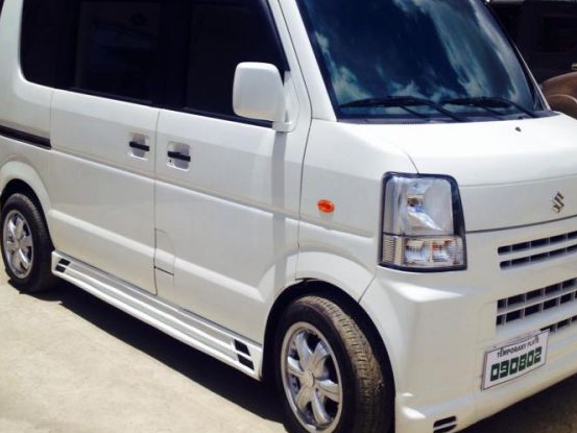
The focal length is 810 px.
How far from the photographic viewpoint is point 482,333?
126 inches

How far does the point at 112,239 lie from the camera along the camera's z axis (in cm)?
459

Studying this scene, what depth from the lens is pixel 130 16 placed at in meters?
4.42

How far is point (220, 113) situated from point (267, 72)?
56cm

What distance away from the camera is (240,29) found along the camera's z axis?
3779 mm

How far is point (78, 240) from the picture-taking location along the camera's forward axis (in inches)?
193

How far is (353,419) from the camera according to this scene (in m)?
3.26

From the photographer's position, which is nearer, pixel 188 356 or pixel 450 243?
pixel 450 243

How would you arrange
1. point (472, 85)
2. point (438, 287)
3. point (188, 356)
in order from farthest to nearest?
point (188, 356)
point (472, 85)
point (438, 287)

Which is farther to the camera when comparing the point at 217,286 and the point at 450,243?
the point at 217,286

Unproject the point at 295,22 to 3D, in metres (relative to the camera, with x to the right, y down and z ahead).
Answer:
(0.03, -0.84, 3.49)

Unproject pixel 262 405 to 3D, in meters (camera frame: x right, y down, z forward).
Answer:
(-0.13, 0.94, 4.07)

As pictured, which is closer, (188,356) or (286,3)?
(286,3)

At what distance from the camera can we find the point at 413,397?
124 inches

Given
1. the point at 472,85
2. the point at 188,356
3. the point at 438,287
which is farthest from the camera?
the point at 188,356

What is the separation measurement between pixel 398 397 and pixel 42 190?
2.99m

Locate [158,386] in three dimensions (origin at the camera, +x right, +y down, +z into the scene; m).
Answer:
(-0.68, 0.88, 4.25)

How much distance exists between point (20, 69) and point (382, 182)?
3.19 meters

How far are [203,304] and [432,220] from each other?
1.39 meters

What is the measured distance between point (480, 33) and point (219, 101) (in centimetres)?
140

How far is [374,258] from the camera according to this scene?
10.3 ft

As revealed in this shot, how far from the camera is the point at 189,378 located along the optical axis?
4.37m

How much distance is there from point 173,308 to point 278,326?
2.61 feet
